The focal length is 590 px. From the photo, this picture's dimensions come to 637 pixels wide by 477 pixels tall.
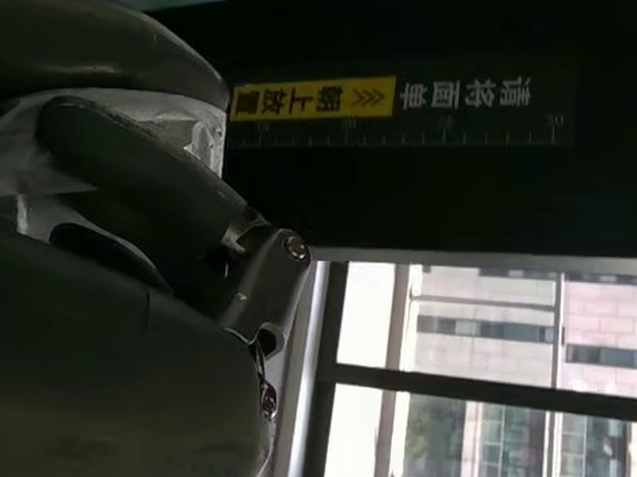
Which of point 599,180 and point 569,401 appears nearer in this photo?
point 599,180

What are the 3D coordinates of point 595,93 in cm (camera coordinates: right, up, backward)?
(12.4, 6.5, -26.1)

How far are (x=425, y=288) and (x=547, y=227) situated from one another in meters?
2.299

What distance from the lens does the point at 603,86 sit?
261 mm

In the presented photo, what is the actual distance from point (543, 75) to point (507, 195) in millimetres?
60

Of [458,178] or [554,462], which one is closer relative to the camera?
[458,178]

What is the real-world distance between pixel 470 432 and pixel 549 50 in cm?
226.4

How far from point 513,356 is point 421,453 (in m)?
0.540

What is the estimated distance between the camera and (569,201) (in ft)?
0.836

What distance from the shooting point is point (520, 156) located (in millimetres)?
267

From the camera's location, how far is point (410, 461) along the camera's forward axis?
236.7 cm

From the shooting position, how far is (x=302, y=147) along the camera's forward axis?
12.06 inches

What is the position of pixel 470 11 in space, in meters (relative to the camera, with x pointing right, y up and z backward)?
(0.076, 0.113, -0.292)

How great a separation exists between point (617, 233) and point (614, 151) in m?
0.036

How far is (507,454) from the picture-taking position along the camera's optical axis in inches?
87.84

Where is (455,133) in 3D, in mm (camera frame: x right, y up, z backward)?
(65, 50, -280)

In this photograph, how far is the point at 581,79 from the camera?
26.5cm

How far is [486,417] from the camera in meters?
2.298

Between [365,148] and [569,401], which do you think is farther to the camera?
[569,401]

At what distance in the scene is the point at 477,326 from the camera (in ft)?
7.866

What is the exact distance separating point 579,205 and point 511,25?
96 mm
